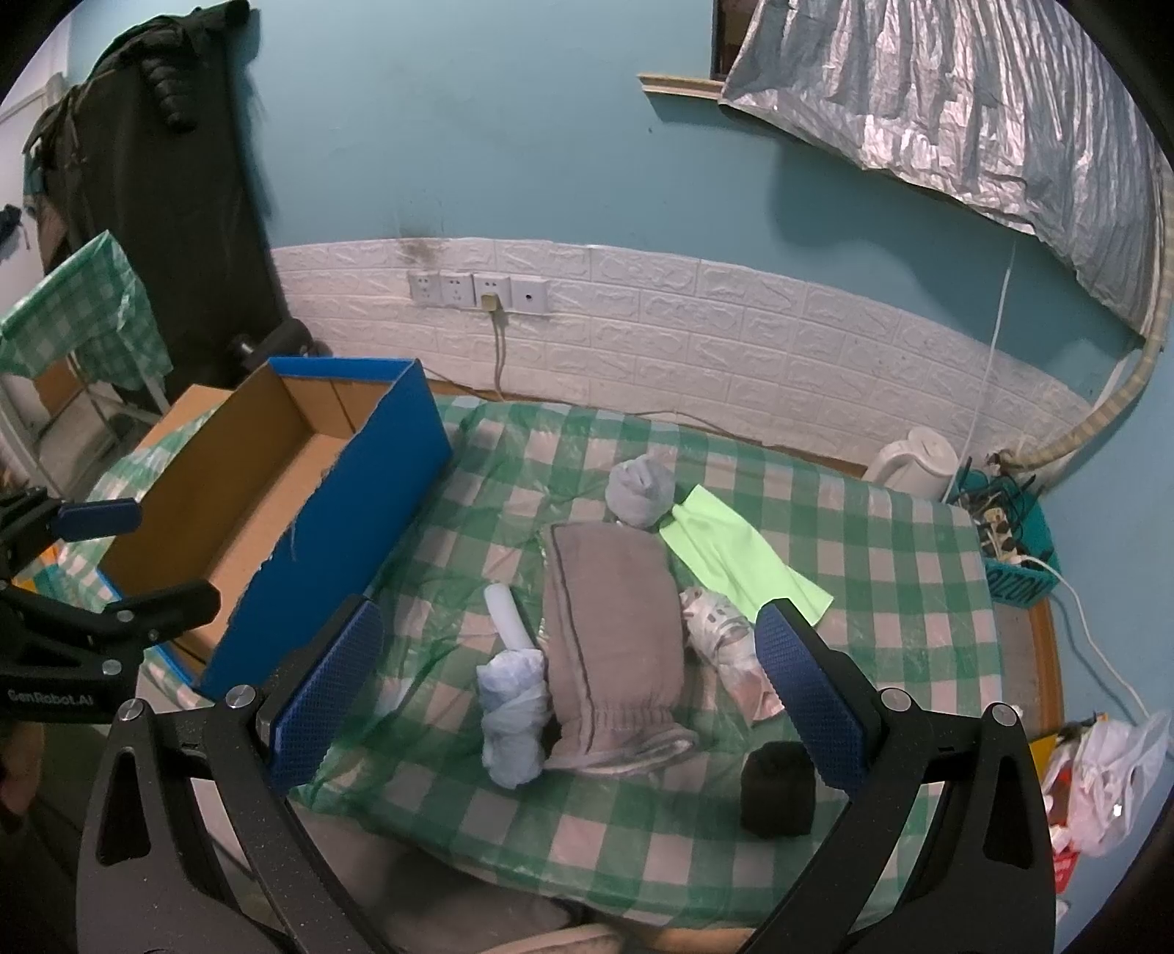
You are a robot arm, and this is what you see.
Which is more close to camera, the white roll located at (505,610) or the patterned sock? The patterned sock
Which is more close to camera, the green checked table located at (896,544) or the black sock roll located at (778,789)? The black sock roll
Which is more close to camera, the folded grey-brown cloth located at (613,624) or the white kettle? The folded grey-brown cloth
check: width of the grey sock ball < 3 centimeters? No
